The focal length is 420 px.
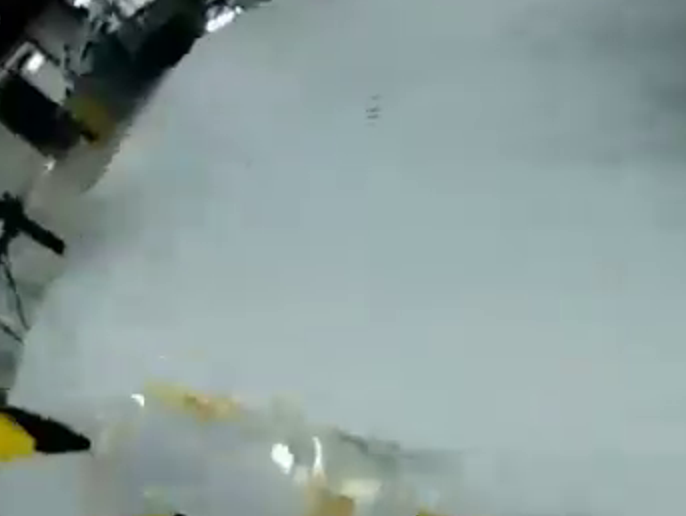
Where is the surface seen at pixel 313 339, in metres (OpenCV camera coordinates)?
(-0.020, 0.054, 0.281)

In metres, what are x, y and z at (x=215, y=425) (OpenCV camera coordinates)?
(-0.094, 0.122, 0.285)

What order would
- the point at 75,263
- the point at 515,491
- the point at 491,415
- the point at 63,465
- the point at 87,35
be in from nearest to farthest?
the point at 515,491 → the point at 491,415 → the point at 63,465 → the point at 75,263 → the point at 87,35

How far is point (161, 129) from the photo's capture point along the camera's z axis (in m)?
0.76

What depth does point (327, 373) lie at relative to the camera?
0.853 ft

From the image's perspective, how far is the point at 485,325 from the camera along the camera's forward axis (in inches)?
8.79

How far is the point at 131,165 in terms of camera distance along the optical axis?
0.76 meters

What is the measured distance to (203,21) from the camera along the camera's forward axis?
4.28m

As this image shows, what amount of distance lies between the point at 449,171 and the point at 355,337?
0.14 meters

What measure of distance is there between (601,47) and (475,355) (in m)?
0.30

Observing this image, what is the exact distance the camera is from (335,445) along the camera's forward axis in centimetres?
22.9

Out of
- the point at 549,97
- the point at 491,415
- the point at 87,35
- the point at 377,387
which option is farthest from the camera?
the point at 87,35

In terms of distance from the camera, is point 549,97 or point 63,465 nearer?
point 549,97

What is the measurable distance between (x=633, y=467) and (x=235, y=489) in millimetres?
241

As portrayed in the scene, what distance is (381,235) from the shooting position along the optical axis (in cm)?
29.9

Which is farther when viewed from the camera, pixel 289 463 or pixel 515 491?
pixel 289 463

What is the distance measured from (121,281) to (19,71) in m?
5.93

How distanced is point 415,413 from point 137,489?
0.26m

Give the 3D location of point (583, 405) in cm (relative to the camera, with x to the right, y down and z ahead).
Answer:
(11.8, 6.4, 17.3)

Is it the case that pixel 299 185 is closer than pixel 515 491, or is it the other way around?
pixel 515 491

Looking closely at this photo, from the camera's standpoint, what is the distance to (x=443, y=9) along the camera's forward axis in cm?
44.6

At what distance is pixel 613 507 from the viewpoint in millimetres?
137

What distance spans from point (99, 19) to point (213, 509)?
581.9 cm
